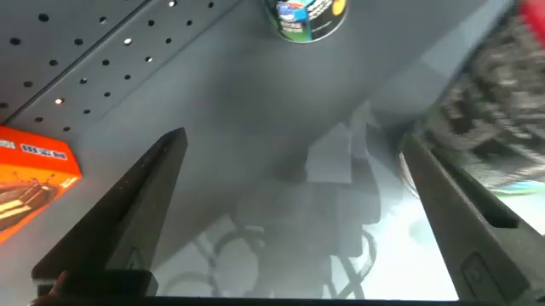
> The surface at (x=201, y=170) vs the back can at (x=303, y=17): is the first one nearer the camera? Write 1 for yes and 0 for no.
0
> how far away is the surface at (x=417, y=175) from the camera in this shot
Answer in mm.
115
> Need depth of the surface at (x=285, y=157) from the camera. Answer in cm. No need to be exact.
22
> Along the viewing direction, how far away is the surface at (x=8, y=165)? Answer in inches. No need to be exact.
8
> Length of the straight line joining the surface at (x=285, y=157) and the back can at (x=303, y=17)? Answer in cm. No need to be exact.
10
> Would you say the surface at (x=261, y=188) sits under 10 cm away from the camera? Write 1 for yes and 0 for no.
0
